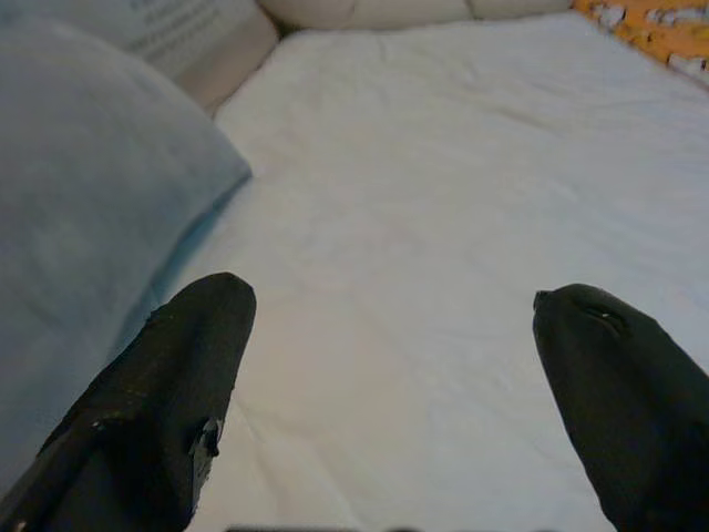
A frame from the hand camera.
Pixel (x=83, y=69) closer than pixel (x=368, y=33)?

yes

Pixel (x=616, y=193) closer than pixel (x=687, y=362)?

no

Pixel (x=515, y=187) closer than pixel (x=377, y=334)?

no

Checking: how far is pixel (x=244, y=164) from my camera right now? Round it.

0.53 metres

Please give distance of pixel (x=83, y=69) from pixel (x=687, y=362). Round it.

0.43 metres

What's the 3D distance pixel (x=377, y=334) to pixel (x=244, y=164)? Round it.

0.30 metres

